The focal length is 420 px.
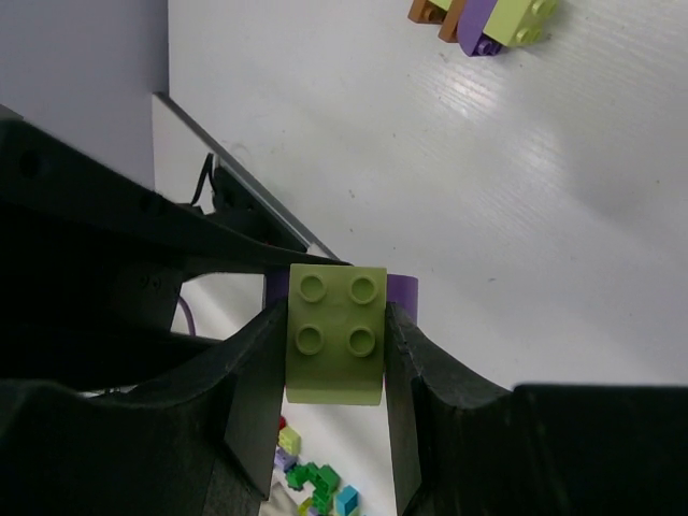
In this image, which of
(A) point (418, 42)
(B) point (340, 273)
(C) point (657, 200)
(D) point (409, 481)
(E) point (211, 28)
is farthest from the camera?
(E) point (211, 28)

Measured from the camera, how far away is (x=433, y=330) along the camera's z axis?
0.413 meters

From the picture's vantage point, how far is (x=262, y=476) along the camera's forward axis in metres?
0.103

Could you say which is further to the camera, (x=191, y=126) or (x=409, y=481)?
(x=191, y=126)

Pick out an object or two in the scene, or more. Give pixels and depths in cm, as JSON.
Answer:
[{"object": "purple brick", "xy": [404, 292], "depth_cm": 15.5}]

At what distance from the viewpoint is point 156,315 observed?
14.5cm

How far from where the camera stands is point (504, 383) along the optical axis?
37.2 centimetres

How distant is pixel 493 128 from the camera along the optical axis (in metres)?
0.301

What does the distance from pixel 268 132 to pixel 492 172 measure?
28.8 centimetres

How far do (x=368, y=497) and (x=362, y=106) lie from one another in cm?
56.5

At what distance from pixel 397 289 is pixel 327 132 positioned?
30.8cm

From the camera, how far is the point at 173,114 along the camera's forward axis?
0.640 m

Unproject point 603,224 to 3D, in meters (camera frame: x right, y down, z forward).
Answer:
(0.161, -0.020, 0.270)

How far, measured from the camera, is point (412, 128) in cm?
35.1

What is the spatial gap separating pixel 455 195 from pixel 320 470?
55.2 centimetres

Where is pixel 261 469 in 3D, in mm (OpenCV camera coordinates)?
(-22, 52, 102)

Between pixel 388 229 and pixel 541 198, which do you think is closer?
pixel 541 198

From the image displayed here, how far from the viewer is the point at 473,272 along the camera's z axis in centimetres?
35.6
